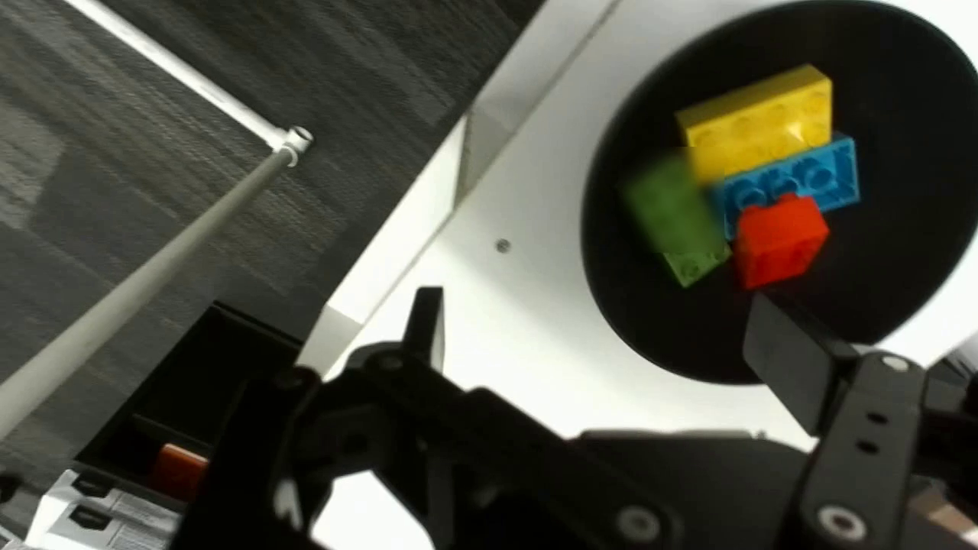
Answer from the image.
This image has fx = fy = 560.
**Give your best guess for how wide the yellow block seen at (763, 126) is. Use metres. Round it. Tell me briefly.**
Close to 0.04 m.

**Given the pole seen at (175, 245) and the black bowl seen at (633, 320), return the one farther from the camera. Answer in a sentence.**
It's the pole.

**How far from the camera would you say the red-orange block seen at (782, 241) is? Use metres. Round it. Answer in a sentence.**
That's 0.26 m.

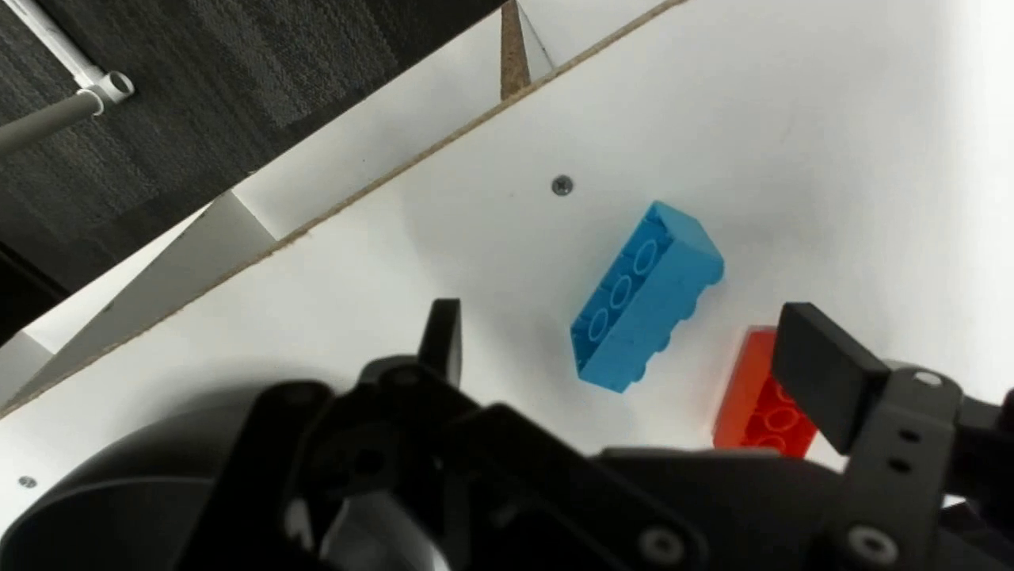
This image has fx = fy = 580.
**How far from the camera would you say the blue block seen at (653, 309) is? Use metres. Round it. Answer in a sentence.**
That's 0.20 m.

